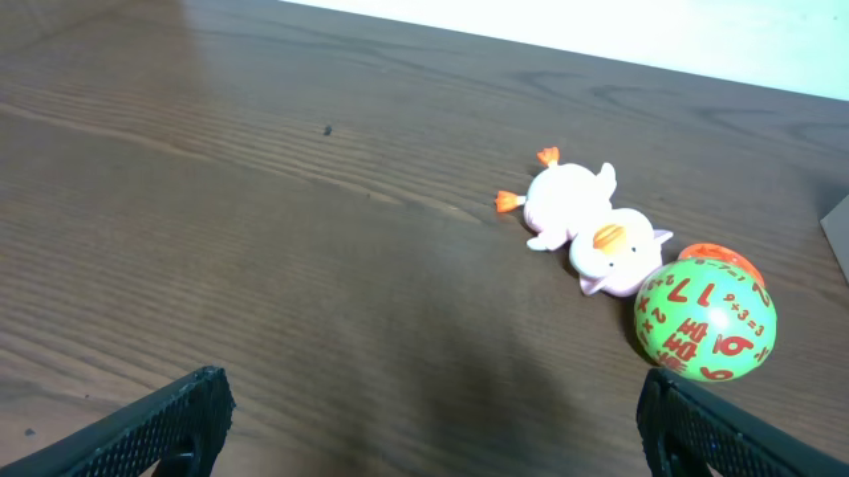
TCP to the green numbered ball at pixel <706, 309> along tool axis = 0.100 meters.
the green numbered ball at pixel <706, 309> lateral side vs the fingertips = Right.
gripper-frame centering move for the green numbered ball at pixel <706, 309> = Right by 0.135 meters, then down by 0.049 meters.
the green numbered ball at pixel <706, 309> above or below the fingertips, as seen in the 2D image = Above.
